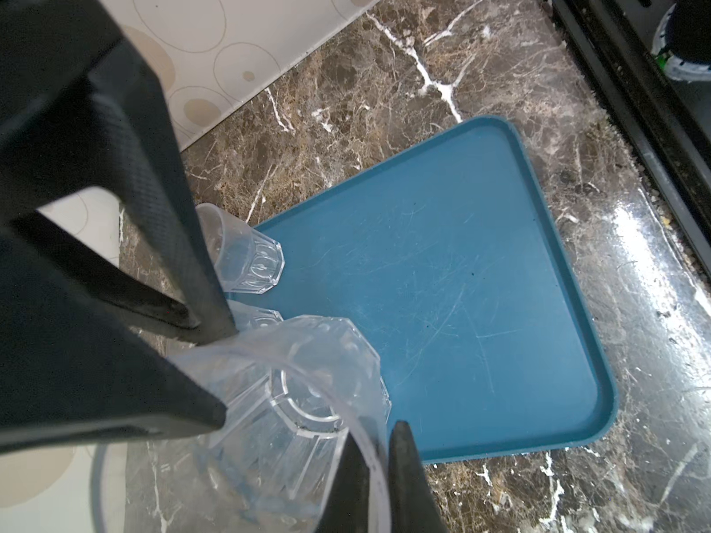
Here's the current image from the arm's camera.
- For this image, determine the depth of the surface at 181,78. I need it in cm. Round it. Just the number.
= 49
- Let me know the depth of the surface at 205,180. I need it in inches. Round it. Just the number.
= 19
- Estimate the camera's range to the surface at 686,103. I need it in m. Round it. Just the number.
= 0.20
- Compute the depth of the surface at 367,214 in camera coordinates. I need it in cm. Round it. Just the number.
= 33
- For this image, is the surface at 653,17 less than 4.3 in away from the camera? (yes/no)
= No.
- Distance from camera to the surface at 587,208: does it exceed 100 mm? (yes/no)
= Yes.
